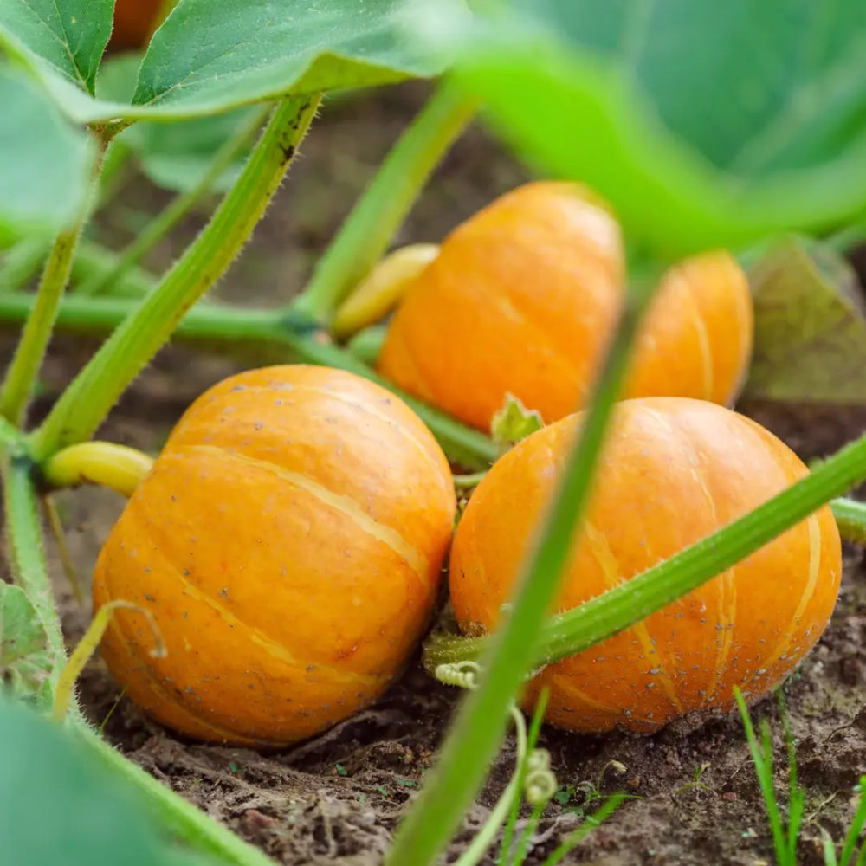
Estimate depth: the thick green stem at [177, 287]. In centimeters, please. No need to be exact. I'd say 86 centimeters.
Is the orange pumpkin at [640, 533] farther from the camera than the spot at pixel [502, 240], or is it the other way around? I'd go with the spot at pixel [502, 240].
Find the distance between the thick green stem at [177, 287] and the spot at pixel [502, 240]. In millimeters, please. Around 195 millimeters.
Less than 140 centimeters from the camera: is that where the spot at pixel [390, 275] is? yes
